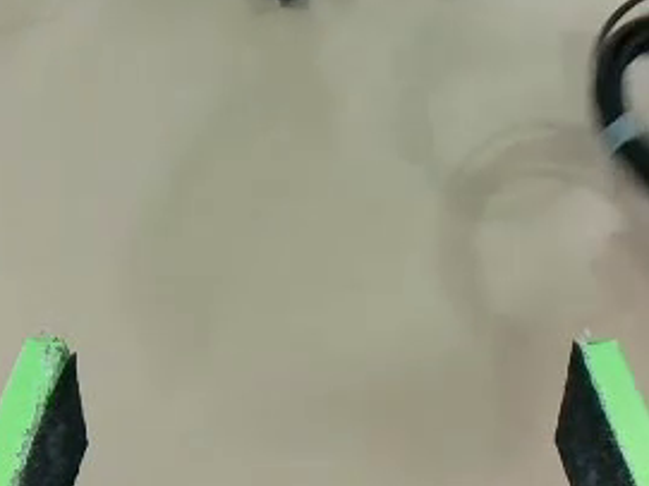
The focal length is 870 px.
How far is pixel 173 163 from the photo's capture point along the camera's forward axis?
432 mm

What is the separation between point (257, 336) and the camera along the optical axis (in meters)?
0.406

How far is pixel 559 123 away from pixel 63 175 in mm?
270

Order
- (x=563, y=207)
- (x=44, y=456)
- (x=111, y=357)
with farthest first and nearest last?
1. (x=563, y=207)
2. (x=111, y=357)
3. (x=44, y=456)

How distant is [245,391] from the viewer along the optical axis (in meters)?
0.396

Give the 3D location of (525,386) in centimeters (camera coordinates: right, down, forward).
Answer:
(9.8, 7.1, 41.2)

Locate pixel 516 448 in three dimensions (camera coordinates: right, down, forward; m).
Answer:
(0.092, 0.100, 0.400)

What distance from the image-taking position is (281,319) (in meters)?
0.410

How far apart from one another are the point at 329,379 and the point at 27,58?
23.5 centimetres

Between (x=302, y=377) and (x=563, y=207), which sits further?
(x=563, y=207)

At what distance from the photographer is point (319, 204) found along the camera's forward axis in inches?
17.08

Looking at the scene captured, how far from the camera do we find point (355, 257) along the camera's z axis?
1.399 feet

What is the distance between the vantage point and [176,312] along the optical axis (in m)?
0.405

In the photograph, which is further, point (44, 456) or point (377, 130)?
point (377, 130)

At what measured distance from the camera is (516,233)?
1.447 feet

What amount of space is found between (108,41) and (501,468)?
0.302 m

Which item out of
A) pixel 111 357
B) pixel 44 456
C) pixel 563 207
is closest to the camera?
pixel 44 456

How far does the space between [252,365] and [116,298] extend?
72 mm

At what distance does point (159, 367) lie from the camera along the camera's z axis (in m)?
0.395

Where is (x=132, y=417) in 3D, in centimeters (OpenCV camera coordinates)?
(-8.7, 8.1, 38.5)

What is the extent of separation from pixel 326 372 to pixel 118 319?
0.332ft

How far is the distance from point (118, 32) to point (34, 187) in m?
0.103

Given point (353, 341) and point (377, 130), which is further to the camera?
point (377, 130)
